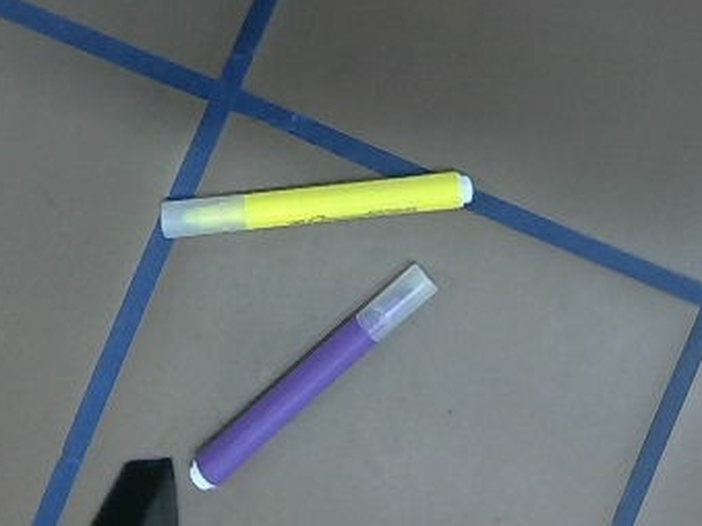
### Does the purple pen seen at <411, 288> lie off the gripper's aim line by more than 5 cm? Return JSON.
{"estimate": false}

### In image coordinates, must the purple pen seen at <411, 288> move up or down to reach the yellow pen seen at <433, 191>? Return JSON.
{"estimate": "up"}

